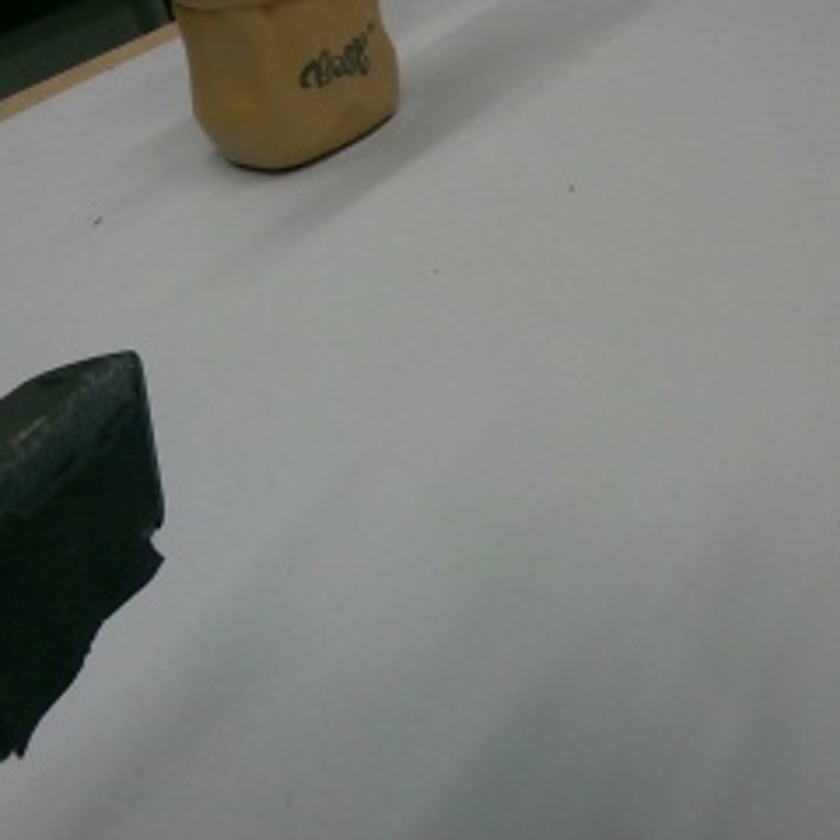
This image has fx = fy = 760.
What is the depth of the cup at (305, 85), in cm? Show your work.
Actual size ≈ 7.8 cm
Edges: (194, 85), (397, 85)
Size in pixels = 397 - 194 = 203 px
Depth = focal length × actual size / size in pixels = 760 × 7.8 / 203 = 29.2 cm
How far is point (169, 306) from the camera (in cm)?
24.5
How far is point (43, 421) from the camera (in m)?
0.077
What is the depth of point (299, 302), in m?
0.236
